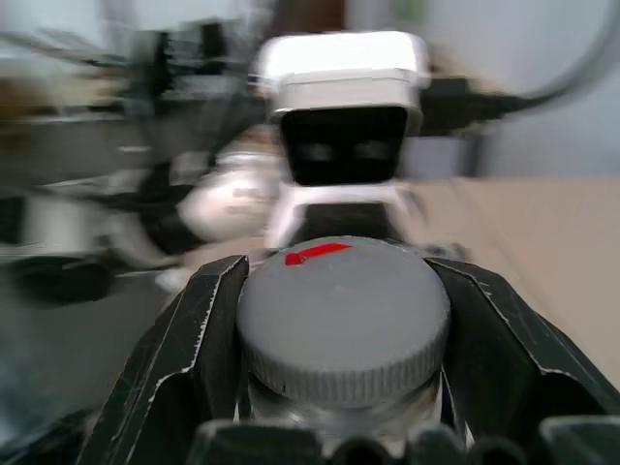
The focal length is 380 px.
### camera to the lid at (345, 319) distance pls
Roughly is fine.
around 8 cm

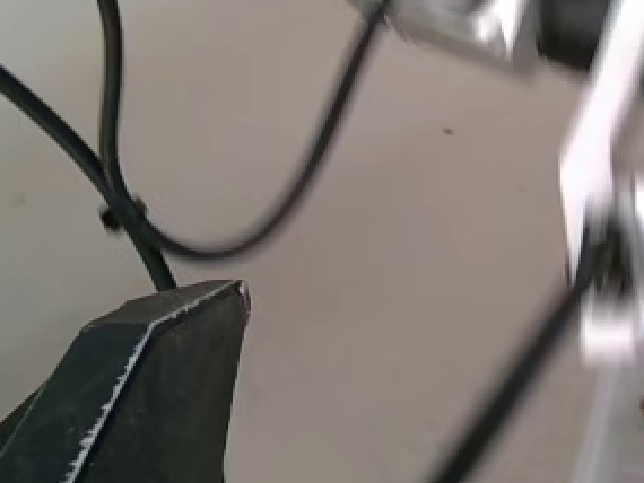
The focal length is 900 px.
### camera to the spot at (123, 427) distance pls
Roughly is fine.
around 7 cm

